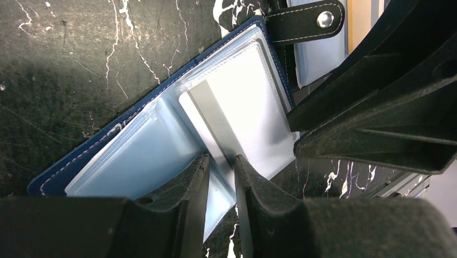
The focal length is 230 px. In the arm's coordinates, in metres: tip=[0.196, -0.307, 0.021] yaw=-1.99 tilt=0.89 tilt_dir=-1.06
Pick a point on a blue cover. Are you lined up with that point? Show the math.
Blue cover: at (48, 185)
Going straight down, the gripper lands at: (220, 158)
Gap right in the image ≈ -0.089 m
Gap up in the image ≈ 0.004 m
Image right, in the arm's axes = (cos(yaw), sin(yaw)) = (cos(-1.99), sin(-1.99)) = (-0.407, -0.913)
Image up, in the arm's axes = (-sin(yaw), cos(yaw)) = (0.913, -0.407)
Move = gap right × image right + gap up × image up = -0.089 × (-0.407, -0.913) + 0.004 × (0.913, -0.407) = (0.040, 0.080) m
Goal = tip + move = (0.196, -0.307) + (0.040, 0.080) = (0.236, -0.227) m
Distance to move = √(0.040² + 0.080²) = 0.089 m
Lined up (within 0.02 m)? 0.089 ≥ 0.02, so no
